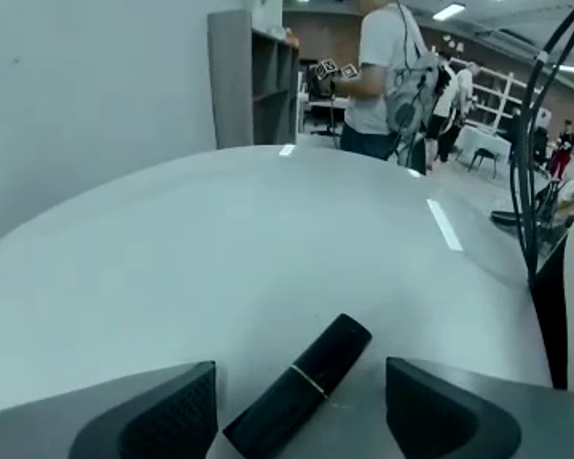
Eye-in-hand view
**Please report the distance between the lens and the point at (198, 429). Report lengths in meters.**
0.063 meters

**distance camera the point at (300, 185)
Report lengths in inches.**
10.1 inches

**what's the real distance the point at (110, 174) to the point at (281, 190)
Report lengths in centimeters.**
37.6 centimeters

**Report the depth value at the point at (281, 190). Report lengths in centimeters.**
24.8 centimeters

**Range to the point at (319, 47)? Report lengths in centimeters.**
373.3 centimeters

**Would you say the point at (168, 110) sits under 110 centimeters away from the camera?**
Yes

